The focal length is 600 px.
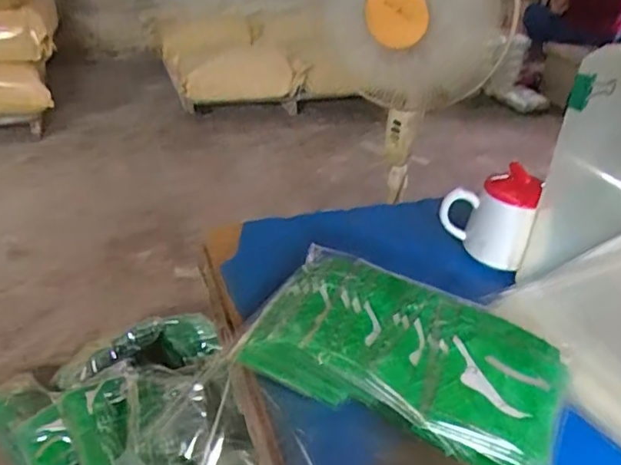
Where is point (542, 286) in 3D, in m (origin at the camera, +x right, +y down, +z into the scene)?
(0.254, 0.059, 0.648)

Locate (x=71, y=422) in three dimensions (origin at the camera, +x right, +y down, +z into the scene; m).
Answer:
(-0.491, 0.392, 1.264)

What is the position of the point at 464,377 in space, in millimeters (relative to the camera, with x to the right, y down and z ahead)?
(129, 122, 500)

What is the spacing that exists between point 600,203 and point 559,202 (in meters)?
0.062

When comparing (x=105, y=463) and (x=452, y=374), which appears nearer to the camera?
(x=452, y=374)

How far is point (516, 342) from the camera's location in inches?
21.52

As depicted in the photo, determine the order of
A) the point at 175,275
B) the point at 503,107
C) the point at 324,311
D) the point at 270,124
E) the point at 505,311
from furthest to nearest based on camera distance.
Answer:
the point at 503,107 > the point at 270,124 > the point at 175,275 > the point at 505,311 > the point at 324,311

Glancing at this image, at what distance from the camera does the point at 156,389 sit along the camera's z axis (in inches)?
51.21

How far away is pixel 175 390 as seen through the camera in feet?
4.246

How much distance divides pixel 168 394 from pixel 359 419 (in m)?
0.865

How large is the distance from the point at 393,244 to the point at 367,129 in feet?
5.503

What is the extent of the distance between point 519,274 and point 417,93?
0.741m

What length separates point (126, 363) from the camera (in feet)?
4.631

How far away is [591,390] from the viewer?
517 millimetres

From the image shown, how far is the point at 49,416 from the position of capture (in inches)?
50.84

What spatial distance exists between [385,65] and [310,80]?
47.32 inches

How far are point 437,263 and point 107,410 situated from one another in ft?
2.761

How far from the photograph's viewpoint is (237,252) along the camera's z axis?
69.7 cm

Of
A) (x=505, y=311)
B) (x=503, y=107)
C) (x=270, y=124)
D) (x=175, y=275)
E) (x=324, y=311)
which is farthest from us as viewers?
(x=503, y=107)

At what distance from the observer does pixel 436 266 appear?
748mm

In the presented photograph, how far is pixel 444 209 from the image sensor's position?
0.701 m

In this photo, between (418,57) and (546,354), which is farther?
(418,57)

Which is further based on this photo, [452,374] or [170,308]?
[170,308]
